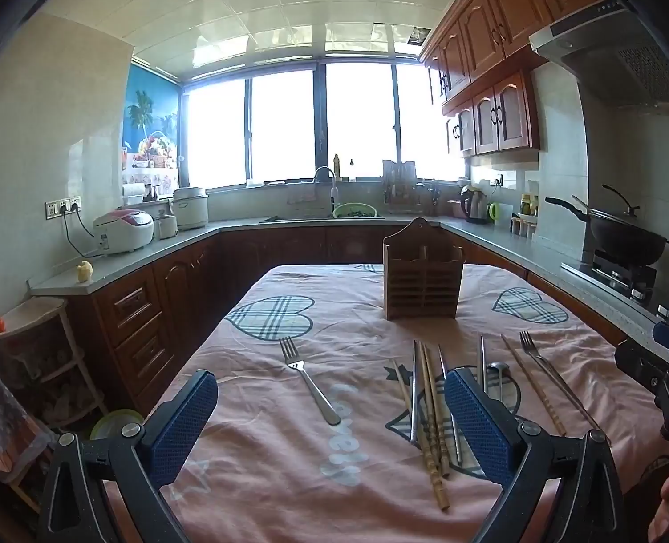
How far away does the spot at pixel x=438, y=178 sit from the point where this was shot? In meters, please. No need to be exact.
roughly 2.2 meters

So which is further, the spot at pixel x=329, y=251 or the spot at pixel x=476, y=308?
the spot at pixel x=329, y=251

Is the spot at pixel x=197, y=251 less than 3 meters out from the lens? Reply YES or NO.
YES

